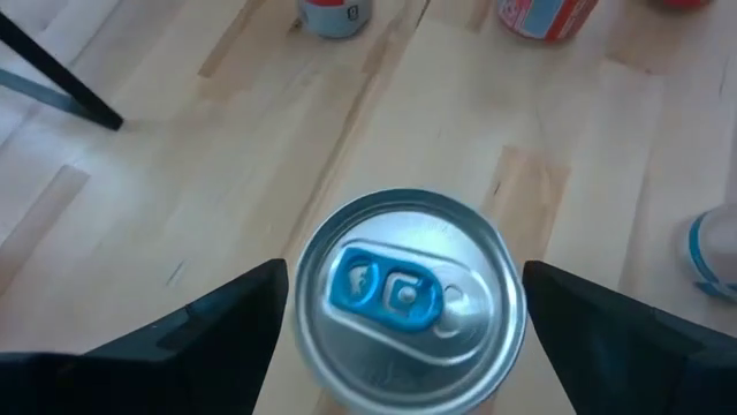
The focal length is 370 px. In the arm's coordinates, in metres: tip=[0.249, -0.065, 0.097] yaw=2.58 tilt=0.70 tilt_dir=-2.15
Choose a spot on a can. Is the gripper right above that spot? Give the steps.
Can: pixel (402, 302)
Spot straight below the gripper: (406, 276)
Gap right in the image ≈ -0.003 m
Gap up in the image ≈ -0.010 m
Image right, in the arm's axes = (cos(yaw), sin(yaw)) = (cos(2.58), sin(2.58)) = (-0.846, 0.533)
Image up, in the arm's axes = (-sin(yaw), cos(yaw)) = (-0.533, -0.846)
Move = gap right × image right + gap up × image up = -0.003 × (-0.846, 0.533) + (-0.010) × (-0.533, -0.846) = (0.008, 0.007) m
Target = tip + move = (0.249, -0.065) + (0.008, 0.007) = (0.257, -0.058) m
Length of the move = √(0.008² + 0.007²) = 0.011 m
Lined up (within 0.02 m)? 0.011 < 0.02, so yes
